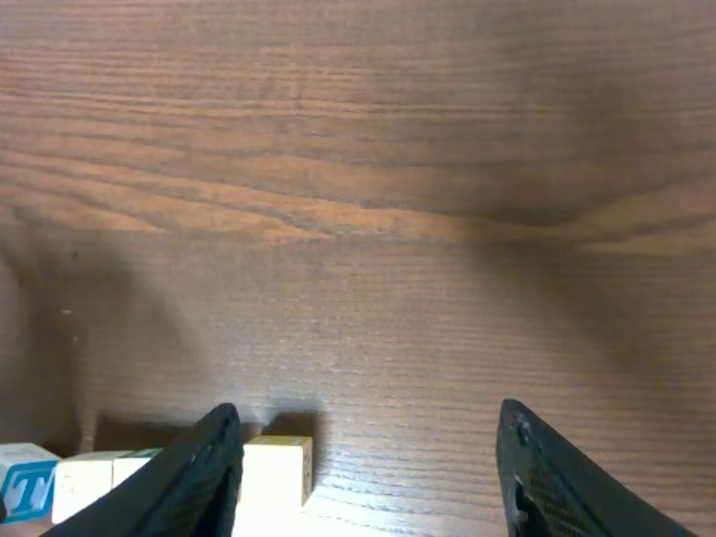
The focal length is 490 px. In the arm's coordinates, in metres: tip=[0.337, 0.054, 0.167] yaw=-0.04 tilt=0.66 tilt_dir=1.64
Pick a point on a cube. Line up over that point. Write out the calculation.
Cube: pixel (12, 469)
Spot straight below the gripper: (388, 403)
Error right in the image: about -0.184 m
Error up in the image: about -0.031 m
Image right, in the arm's axes = (cos(yaw), sin(yaw)) = (cos(-0.04), sin(-0.04)) = (0.999, -0.040)
Image up, in the arm's axes = (-sin(yaw), cos(yaw)) = (0.040, 0.999)
Move = error right * image right + error up * image up = -0.184 * (0.999, -0.040) + (-0.031) * (0.040, 0.999) = (-0.185, -0.024) m
New position = tip + move = (0.337, 0.054) + (-0.185, -0.024) = (0.152, 0.030) m
Length of the move = sqrt((-0.185)^2 + (-0.024)^2) = 0.187 m
Lined up already (within 0.02 m)? 0.187 >= 0.02, so no
